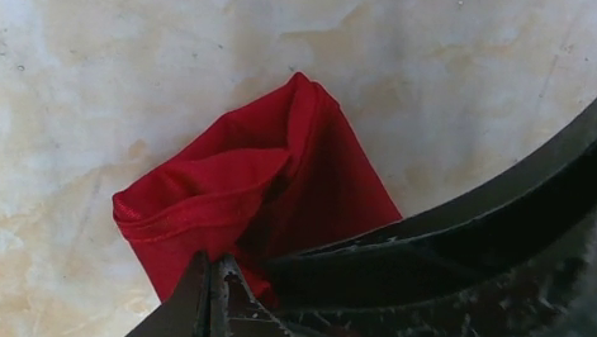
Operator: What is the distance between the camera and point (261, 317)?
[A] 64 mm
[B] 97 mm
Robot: [B]
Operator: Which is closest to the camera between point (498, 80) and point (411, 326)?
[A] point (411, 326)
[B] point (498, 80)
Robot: [A]
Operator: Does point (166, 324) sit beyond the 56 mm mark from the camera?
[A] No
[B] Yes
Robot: [B]
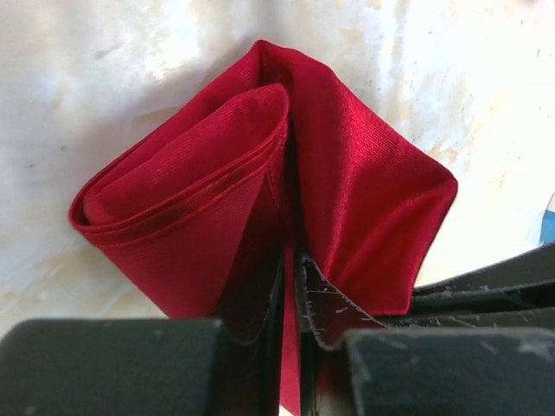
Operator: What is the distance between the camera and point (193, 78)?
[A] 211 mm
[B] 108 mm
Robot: [B]
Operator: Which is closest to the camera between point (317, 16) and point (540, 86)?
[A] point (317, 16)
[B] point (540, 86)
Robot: [A]
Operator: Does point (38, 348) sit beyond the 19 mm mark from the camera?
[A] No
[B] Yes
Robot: [B]
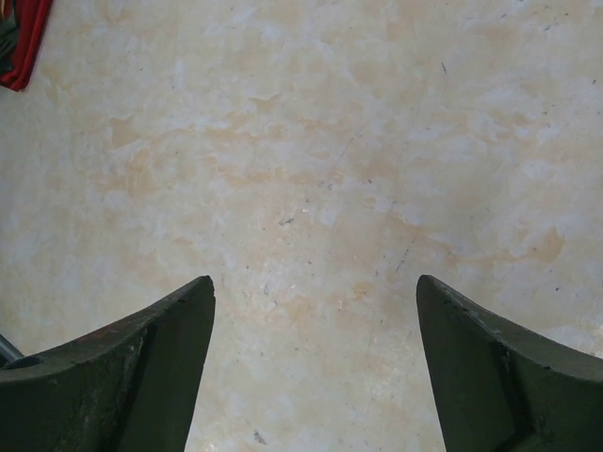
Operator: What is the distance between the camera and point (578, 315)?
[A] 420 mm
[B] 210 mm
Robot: [B]
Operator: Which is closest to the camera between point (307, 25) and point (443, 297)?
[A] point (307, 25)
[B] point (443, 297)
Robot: [B]
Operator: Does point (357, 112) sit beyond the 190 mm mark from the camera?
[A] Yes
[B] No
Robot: [A]
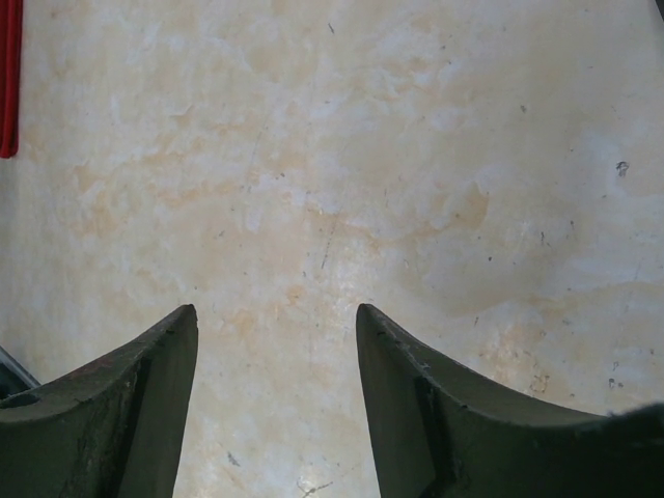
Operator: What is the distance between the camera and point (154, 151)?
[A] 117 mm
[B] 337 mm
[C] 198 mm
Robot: [B]
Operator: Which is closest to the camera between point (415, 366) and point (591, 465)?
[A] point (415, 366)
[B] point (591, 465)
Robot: [B]
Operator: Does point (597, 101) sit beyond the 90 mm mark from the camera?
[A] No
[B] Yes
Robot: [B]
